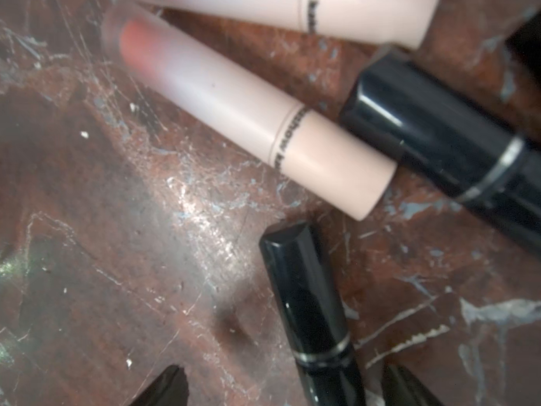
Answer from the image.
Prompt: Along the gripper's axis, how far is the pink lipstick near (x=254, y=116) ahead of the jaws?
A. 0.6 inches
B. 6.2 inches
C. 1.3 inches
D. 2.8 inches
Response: A

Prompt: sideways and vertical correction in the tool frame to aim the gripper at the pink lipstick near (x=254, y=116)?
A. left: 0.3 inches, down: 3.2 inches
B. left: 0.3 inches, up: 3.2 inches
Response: B

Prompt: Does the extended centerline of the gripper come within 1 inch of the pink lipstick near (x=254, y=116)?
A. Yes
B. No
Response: B

